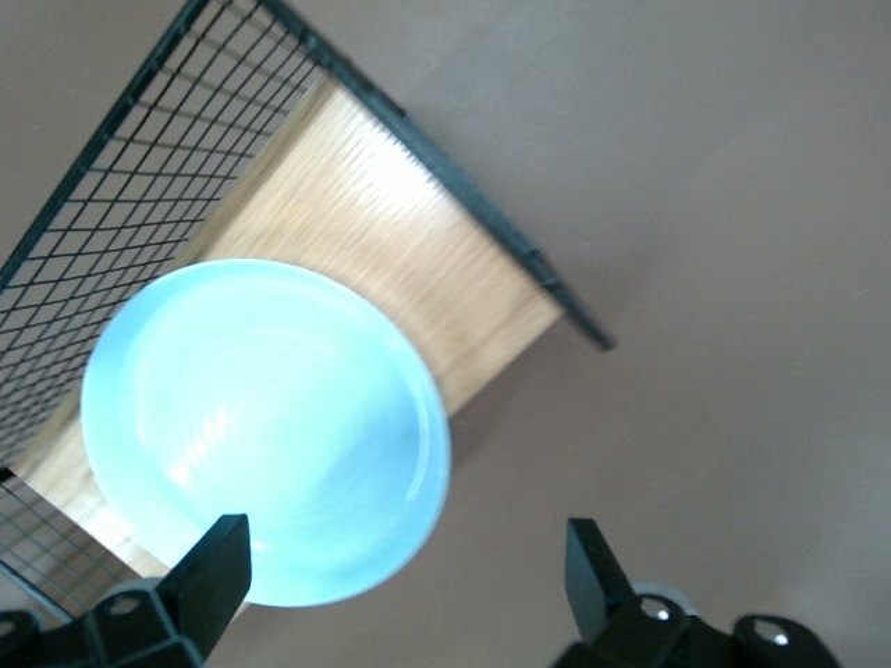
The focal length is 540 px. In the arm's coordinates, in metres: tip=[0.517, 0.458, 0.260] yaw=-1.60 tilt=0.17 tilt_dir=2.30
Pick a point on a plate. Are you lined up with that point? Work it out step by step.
Plate: at (252, 388)
Going straight down, the gripper lands at: (451, 405)
Offset right in the picture ≈ -0.101 m
Offset up in the picture ≈ 0.007 m
Picture right, in the arm's axes = (cos(yaw), sin(yaw)) = (cos(-1.60), sin(-1.60)) = (-0.029, -1.000)
Picture up, in the arm's axes = (-sin(yaw), cos(yaw)) = (1.000, -0.029)
Move = offset right × picture right + offset up × picture up = -0.101 × (-0.029, -1.000) + 0.007 × (1.000, -0.029) = (0.010, 0.101) m
Goal = tip + move = (0.517, 0.458) + (0.010, 0.101) = (0.527, 0.559) m
Distance to move = √(0.010² + 0.101²) = 0.101 m
Lined up (within 0.02 m)? 0.101 ≥ 0.02, so no
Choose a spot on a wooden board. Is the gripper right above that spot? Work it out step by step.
Wooden board: at (336, 201)
Going straight down, the gripper lands at: (451, 405)
Offset right in the picture ≈ -0.053 m
Offset up in the picture ≈ 0.099 m
Picture right, in the arm's axes = (cos(yaw), sin(yaw)) = (cos(-1.60), sin(-1.60)) = (-0.029, -1.000)
Picture up, in the arm's axes = (-sin(yaw), cos(yaw)) = (1.000, -0.029)
Move = offset right × picture right + offset up × picture up = -0.053 × (-0.029, -1.000) + 0.099 × (1.000, -0.029) = (0.101, 0.050) m
Goal = tip + move = (0.517, 0.458) + (0.101, 0.050) = (0.618, 0.508) m
Distance to move = √(0.101² + 0.050²) = 0.113 m
Lined up (within 0.02 m)? 0.113 ≥ 0.02, so no
